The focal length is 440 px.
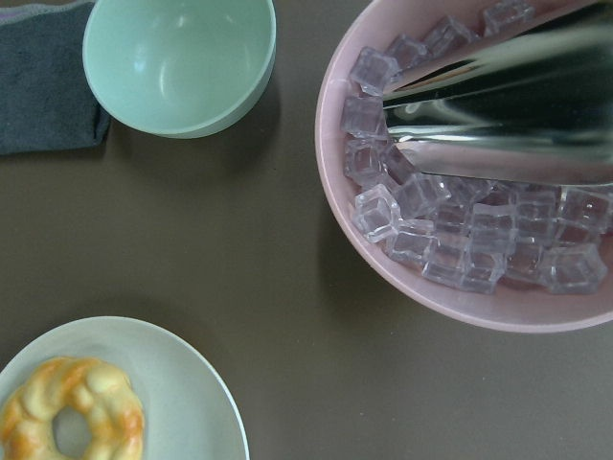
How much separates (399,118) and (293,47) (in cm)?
14.6

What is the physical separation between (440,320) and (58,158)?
1.049ft

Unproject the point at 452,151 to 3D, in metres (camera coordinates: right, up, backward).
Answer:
(0.076, 0.041, -0.234)

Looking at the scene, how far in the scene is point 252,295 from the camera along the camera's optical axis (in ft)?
1.056

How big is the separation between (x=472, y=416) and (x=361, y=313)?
0.320ft

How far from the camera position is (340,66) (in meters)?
0.243

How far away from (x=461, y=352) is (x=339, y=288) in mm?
92

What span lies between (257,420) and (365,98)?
0.746 ft

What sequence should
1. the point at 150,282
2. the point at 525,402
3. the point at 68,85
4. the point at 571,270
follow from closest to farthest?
the point at 571,270
the point at 525,402
the point at 150,282
the point at 68,85

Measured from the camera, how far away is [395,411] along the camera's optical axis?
0.298 m

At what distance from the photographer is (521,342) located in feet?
0.966

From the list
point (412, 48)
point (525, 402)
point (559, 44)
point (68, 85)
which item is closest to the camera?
point (559, 44)

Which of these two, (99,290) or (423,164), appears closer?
(423,164)

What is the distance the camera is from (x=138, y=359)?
12.55 inches

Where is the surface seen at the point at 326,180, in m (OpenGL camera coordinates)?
(0.009, 0.024, -0.226)

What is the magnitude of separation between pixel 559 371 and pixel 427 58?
0.217m

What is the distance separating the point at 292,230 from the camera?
0.324 m

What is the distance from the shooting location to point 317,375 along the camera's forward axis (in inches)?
12.14

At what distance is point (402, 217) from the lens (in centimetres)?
26.3

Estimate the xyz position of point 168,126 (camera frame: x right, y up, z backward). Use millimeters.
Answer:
(-103, 75, -327)

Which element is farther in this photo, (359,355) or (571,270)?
(359,355)

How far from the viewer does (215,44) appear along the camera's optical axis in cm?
34.6

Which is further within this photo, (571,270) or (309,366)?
(309,366)
